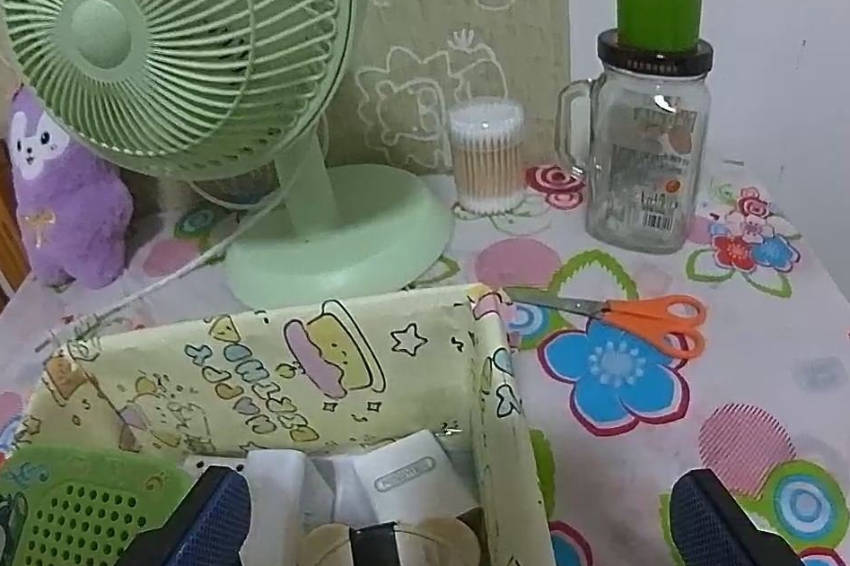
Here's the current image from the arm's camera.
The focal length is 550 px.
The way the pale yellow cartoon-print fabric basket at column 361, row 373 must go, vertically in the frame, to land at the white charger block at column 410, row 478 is down.
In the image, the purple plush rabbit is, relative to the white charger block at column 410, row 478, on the left.
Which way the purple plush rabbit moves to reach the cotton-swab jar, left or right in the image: right.
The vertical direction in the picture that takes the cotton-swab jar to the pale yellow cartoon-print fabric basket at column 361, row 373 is down.
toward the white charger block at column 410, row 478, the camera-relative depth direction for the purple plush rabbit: closer
